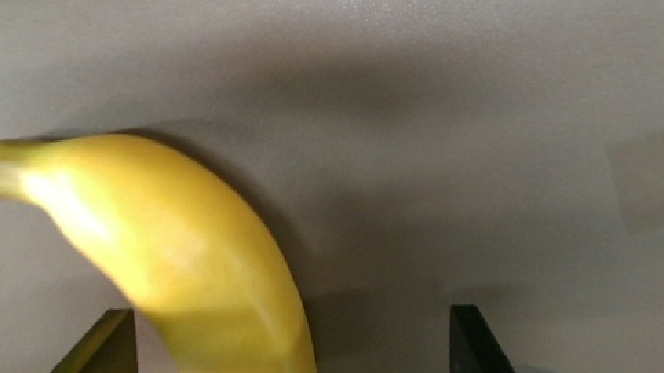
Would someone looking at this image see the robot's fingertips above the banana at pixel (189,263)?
No.
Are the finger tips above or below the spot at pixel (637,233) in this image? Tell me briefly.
In the image, the finger tips are below the spot at pixel (637,233).
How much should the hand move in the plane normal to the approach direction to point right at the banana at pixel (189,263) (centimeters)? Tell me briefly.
2.6 cm left and 2.7 cm up, then it's aligned.
